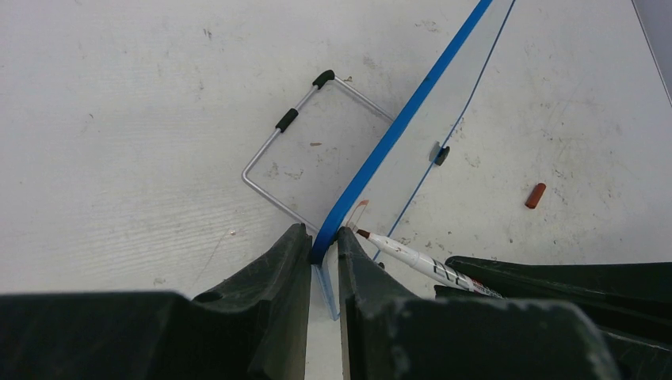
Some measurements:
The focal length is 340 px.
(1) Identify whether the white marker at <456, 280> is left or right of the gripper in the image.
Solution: right
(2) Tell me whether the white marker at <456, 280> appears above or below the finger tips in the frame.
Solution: below
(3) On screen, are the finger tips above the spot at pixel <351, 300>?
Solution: yes
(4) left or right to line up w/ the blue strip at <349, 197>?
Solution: right
